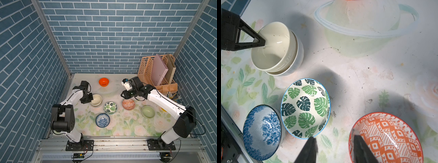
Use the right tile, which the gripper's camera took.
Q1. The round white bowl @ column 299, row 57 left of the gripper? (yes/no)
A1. Yes.

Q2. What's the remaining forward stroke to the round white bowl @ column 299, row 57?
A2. Projected onto the approach axis, the distance from the fingertips to the round white bowl @ column 299, row 57 comes to 205 millimetres.

